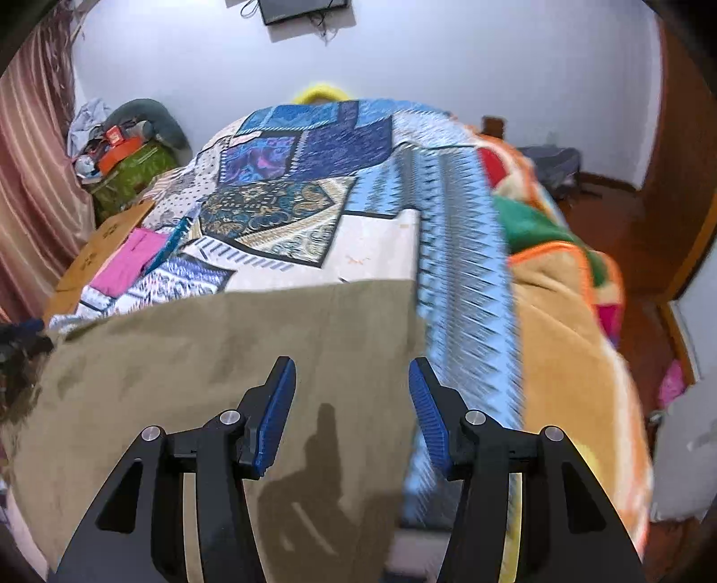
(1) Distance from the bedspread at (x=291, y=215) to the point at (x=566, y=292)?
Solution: About 0.301m apart.
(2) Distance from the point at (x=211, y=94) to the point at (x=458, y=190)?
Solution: About 1.541m apart.
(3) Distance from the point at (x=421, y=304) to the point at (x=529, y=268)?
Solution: About 0.113m apart.
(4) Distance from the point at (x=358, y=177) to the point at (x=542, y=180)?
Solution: About 1.119m apart.
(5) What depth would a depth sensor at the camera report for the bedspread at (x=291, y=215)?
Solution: 0.305m or so.
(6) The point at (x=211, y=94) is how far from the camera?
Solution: The depth is 1.067m.
